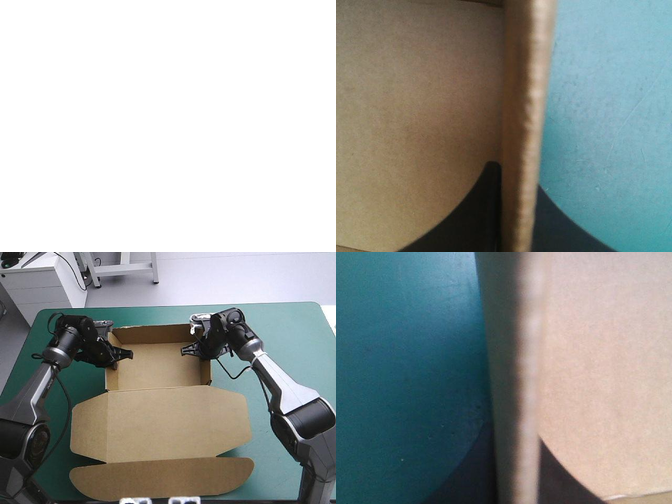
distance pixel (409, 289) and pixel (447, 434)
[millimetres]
110 millimeters
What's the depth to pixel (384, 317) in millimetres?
211 millimeters
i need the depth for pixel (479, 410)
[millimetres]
234 millimeters
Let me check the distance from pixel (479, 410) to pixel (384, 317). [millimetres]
95 millimeters
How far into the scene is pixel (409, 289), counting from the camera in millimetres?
209 millimeters
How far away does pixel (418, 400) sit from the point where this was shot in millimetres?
226 millimeters
